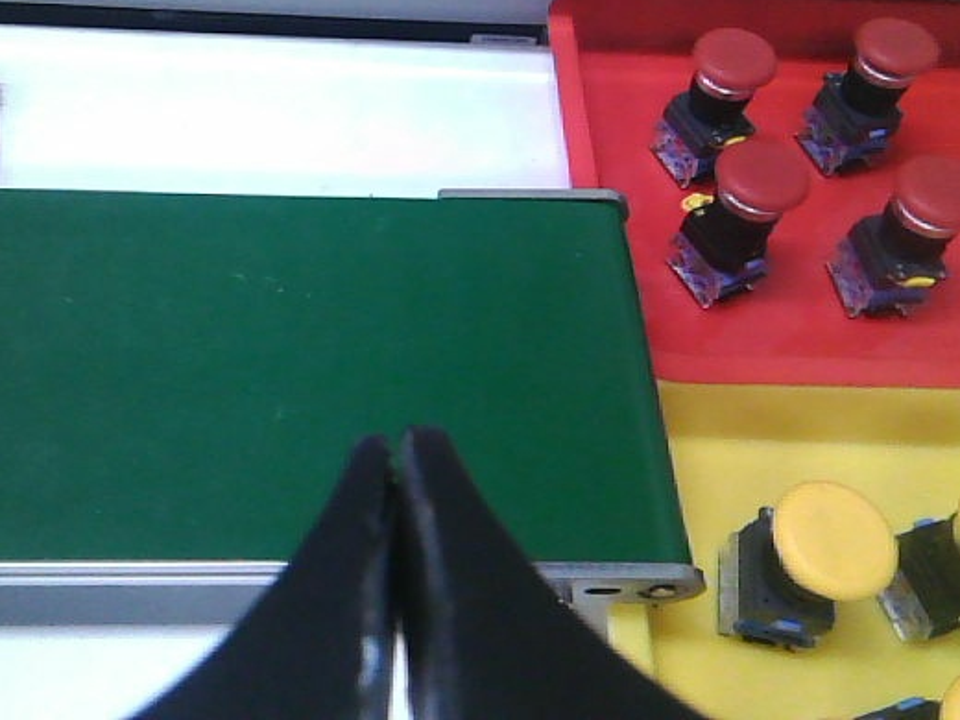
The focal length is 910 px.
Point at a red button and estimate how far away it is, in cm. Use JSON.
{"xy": [733, 56], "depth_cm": 42.1}
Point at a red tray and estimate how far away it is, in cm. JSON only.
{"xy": [623, 37], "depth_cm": 52.6}
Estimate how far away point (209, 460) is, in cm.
30.4
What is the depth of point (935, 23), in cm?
50.8
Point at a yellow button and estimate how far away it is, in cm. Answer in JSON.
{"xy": [835, 543], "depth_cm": 28.6}
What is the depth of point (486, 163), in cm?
48.0
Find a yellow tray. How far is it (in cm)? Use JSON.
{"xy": [909, 447], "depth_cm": 38.7}
